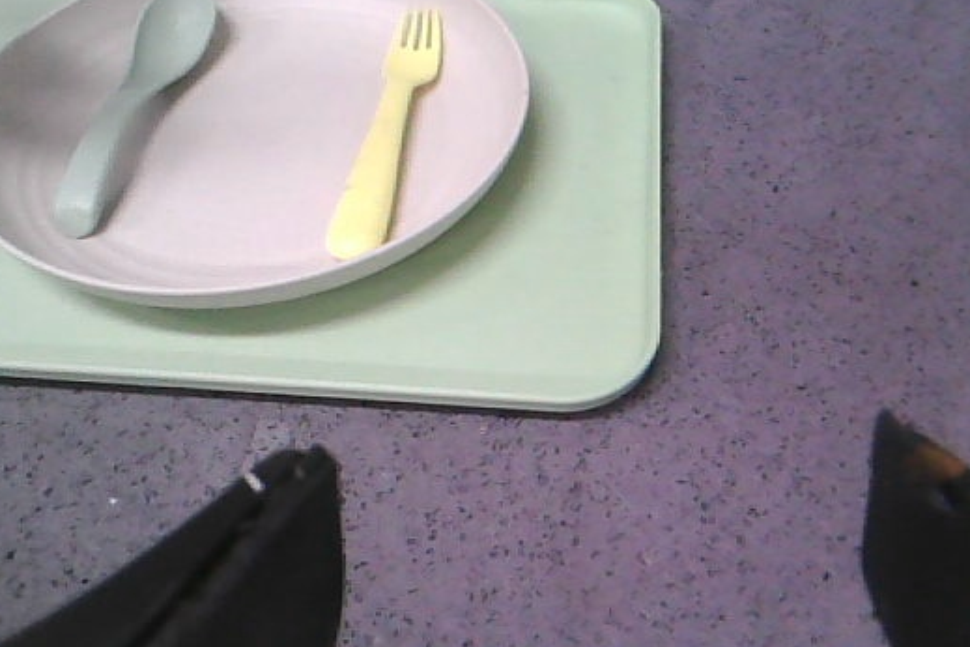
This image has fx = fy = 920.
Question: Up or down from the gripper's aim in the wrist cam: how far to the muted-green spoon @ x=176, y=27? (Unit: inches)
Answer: Up: 0.7 inches.

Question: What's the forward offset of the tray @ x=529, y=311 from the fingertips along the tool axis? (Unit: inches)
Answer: 8.3 inches.

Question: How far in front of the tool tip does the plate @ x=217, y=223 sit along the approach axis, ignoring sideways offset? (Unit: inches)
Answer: 9.7 inches.

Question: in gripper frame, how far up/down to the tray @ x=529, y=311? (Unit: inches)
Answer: Down: 2.6 inches.

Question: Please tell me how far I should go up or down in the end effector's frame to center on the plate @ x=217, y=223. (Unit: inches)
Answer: Down: 1.8 inches.

